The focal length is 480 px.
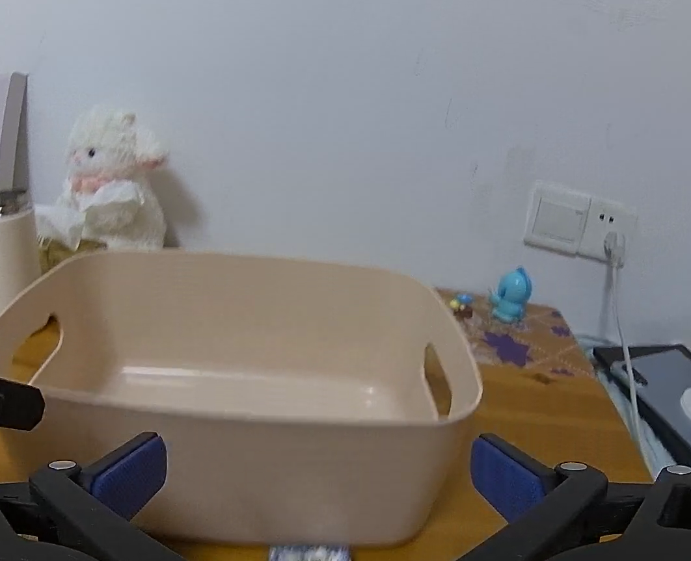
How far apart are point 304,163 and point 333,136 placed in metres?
0.055

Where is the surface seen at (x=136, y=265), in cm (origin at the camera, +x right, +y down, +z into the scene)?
(-17.6, -1.5, 38.4)

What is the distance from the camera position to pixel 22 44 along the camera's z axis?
0.590 m

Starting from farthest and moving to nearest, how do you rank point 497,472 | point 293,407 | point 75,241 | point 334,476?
point 75,241
point 293,407
point 334,476
point 497,472

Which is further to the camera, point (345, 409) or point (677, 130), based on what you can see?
point (677, 130)

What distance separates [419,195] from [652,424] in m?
0.441

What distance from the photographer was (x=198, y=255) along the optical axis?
1.277 feet

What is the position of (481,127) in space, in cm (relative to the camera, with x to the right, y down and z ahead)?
(18.2, -20.8, 61.3)

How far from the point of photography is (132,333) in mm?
405

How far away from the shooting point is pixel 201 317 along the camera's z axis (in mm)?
407

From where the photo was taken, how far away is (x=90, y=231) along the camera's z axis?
547 millimetres

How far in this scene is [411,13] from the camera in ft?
1.848

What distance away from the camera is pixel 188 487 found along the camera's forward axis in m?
0.228

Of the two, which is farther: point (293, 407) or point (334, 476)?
point (293, 407)

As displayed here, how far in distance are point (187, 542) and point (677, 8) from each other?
85.5 cm

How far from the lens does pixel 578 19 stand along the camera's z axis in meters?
0.539

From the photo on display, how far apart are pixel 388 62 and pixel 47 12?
0.535 meters

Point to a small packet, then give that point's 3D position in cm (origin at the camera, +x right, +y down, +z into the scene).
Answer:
(310, 556), at (-1.9, 15.5, 24.2)
